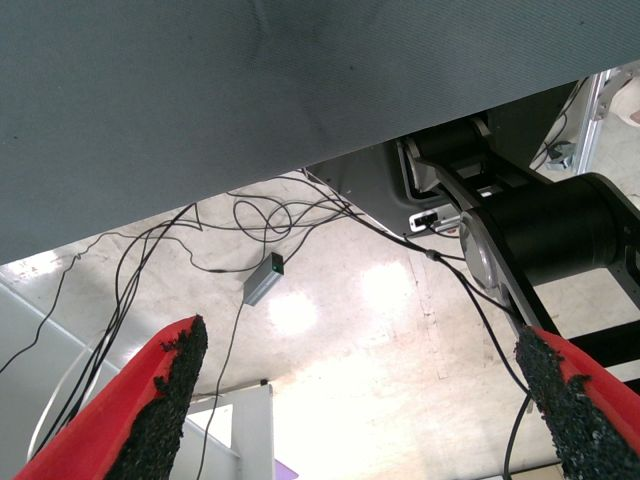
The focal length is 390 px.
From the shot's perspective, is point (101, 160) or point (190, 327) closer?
point (190, 327)

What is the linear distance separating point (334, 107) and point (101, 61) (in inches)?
3.95

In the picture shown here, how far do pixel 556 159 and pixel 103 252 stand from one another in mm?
1561

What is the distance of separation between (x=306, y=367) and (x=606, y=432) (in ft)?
6.809

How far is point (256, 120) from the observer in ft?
0.602

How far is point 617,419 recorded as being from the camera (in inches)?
2.55

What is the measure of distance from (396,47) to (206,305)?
1569mm

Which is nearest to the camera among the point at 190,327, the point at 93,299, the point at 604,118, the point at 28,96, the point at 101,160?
the point at 190,327

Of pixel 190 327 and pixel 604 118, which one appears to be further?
pixel 604 118

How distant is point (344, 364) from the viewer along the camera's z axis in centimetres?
206.3

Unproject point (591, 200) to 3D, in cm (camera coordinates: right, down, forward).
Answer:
(31.7, -5.2, 46.1)

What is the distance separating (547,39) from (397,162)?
2.276 feet

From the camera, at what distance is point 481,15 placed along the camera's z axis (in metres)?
0.166

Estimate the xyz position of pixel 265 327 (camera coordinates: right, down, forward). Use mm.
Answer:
(-278, 379, 1762)

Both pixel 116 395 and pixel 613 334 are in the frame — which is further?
pixel 613 334

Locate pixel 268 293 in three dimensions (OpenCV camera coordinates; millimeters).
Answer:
(-242, 206, 1614)

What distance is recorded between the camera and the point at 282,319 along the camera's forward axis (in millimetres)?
1742

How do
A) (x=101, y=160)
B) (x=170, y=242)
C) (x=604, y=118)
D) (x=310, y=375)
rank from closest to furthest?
(x=101, y=160), (x=604, y=118), (x=170, y=242), (x=310, y=375)

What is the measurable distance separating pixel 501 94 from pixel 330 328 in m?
1.706

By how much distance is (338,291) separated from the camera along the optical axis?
5.440 ft

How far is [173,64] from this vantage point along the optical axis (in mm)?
162

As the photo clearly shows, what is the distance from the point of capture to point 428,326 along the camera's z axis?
6.327 ft

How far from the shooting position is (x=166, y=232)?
1.333 meters
